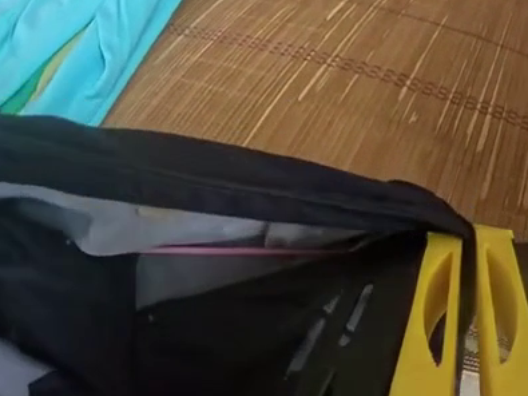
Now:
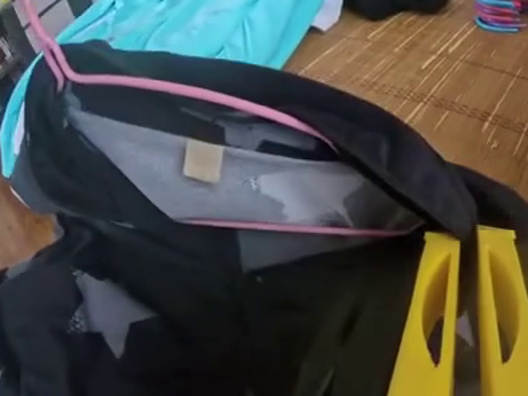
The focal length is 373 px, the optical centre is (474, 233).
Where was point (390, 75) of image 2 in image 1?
[289, 29]
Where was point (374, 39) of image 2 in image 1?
out of view
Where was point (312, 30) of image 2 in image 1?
out of view
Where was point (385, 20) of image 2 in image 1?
out of view
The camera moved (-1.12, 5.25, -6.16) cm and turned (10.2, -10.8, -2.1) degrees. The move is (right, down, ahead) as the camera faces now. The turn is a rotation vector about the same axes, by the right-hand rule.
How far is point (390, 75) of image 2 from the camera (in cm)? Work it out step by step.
Same point in image 1: (289, 29)
Lens distortion: too large to triangulate
Depth by eye ≈ 48.0 cm
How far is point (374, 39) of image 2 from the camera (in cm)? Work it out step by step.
Same point in image 1: out of view, so can't triangulate
Depth by eye ≈ 53.9 cm
